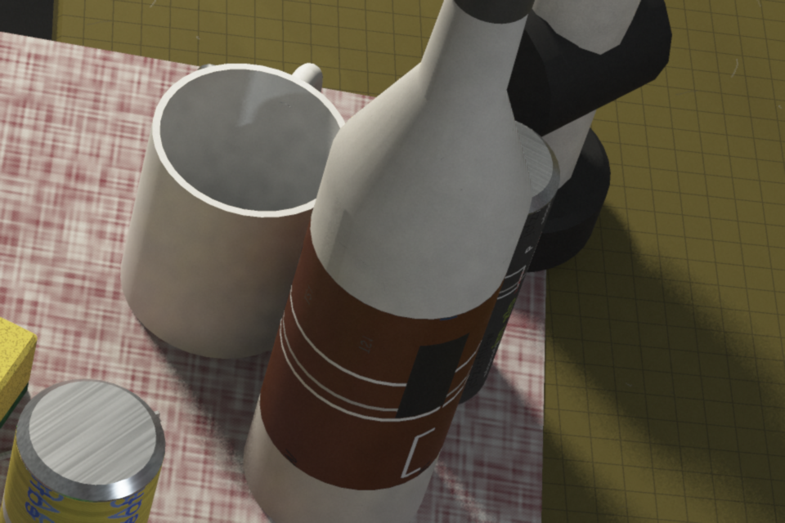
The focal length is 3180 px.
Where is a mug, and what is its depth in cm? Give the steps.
Position in the image: (208, 246)
Endpoints: (176, 346), (266, 67)
Size in pixels = sqrt((266 - 176)**2 + (346 - 67)**2) = 293 px
True size ~ 12.2 cm
Depth = focal length * true size / size in pixels = 3180 * 12.2 / 293 = 132.4 cm
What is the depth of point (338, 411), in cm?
121.2
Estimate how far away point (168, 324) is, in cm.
131.6
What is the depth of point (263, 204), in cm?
136.3
